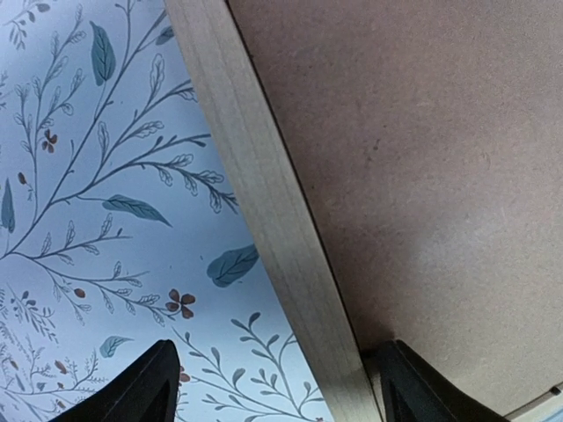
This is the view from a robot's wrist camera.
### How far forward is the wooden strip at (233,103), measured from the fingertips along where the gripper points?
23 millimeters

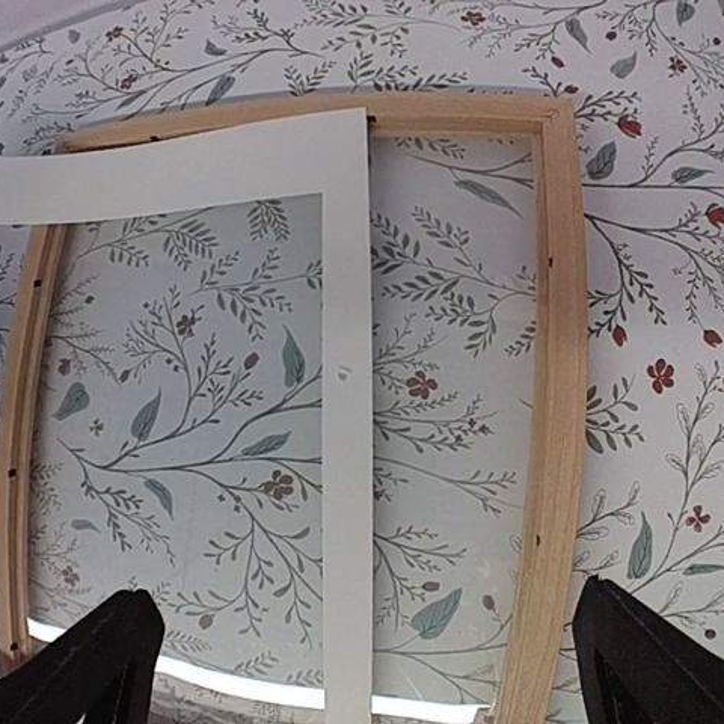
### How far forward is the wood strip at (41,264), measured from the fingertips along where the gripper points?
227 millimeters

